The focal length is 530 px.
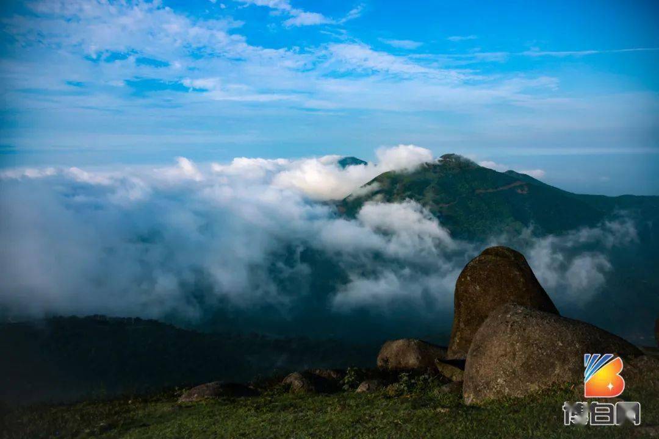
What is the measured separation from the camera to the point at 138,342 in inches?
3081

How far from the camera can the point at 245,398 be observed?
20312 mm

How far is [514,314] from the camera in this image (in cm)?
1664

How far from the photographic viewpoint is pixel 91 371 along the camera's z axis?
65.2m

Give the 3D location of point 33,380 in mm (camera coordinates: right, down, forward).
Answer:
(-31829, 17275, 56875)

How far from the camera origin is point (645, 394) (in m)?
13.6

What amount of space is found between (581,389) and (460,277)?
11.9 m

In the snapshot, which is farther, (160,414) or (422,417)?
(160,414)

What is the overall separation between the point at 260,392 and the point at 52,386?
42.0m

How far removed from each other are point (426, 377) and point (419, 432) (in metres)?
8.13

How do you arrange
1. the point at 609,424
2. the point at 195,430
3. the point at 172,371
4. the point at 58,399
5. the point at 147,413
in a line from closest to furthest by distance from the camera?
the point at 609,424 < the point at 195,430 < the point at 147,413 < the point at 58,399 < the point at 172,371

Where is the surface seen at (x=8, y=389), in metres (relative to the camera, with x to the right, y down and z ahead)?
(-29.21, 15.48, 48.22)

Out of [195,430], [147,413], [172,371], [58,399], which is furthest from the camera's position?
[172,371]

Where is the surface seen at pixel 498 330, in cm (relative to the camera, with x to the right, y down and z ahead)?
(524, 346, 1645)

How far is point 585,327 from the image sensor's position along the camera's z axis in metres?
16.4

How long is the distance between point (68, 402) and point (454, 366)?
16.7 meters

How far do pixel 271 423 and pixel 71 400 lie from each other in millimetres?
13217

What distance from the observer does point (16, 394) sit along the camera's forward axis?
43.1 meters

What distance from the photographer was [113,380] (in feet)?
200

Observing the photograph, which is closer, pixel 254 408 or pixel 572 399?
pixel 572 399

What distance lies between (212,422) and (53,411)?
782cm

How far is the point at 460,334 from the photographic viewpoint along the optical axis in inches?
997
